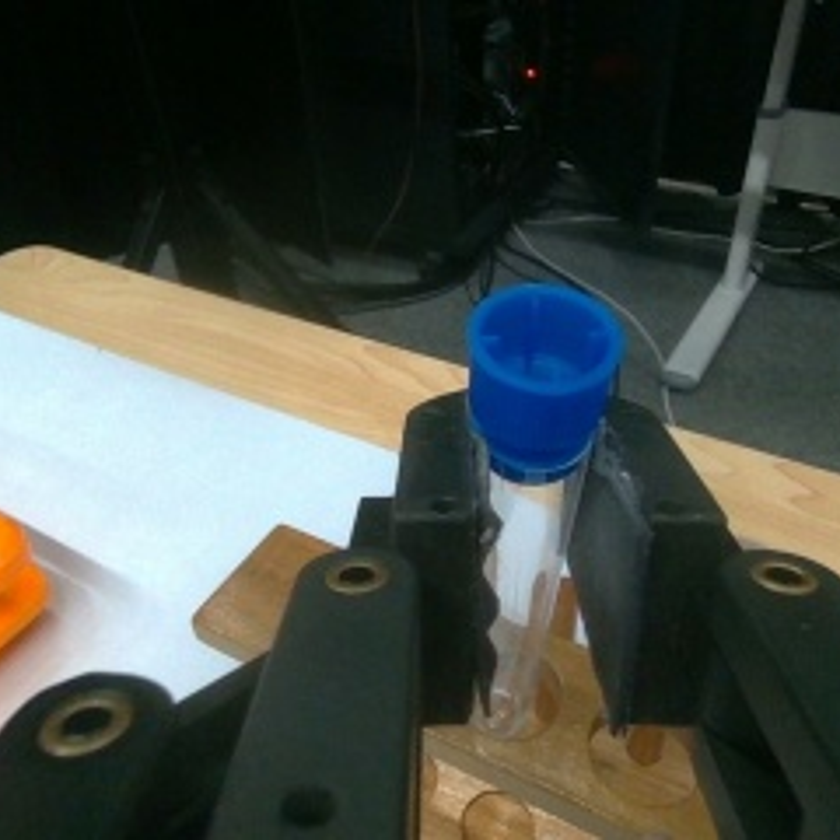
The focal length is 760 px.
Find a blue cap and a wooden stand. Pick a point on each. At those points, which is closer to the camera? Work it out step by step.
Blue cap: pixel (540, 330), depth ≈ 6.9 cm
Wooden stand: pixel (572, 782), depth ≈ 14.7 cm
Depths: 6.9 < 14.7
Answer: blue cap
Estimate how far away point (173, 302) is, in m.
0.50
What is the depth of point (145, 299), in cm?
50.6
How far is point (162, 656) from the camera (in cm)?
27.1
